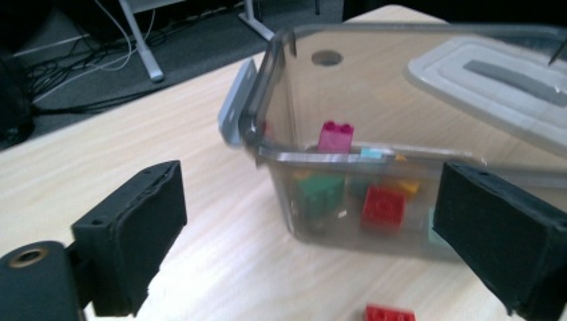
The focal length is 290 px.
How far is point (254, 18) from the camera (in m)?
2.027
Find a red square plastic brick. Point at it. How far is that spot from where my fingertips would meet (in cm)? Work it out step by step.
Where the fingertips would meet: at (308, 179), depth ≈ 11.4 cm
Red square plastic brick: at (384, 203), depth ≈ 17.8 cm
Ahead = object depth − fingertip depth = 17.8 − 11.4 = 6.4 cm
Right of the fingertips ≈ 5.2 cm
Down from the fingertips ≈ 1.9 cm
Total distance = √(ahead² + right² + down²) = √(6.4² + 5.2² + 1.9²) = 8.5 cm
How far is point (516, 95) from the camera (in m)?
0.253
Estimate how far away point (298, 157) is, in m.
0.150
